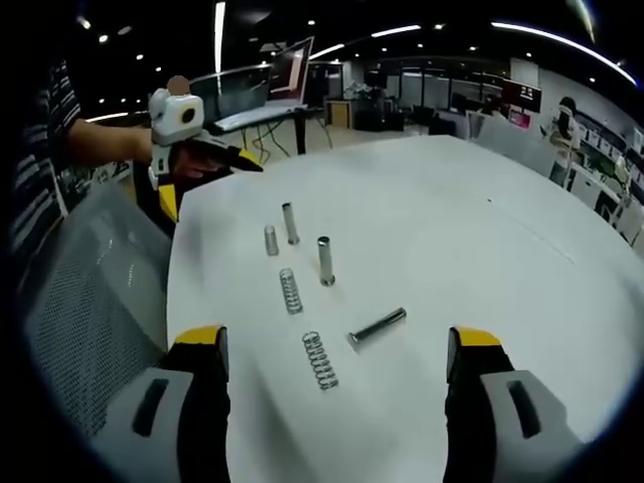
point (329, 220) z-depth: 32.7 cm
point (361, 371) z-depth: 15.0 cm
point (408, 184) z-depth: 42.3 cm
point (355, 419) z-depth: 11.7 cm
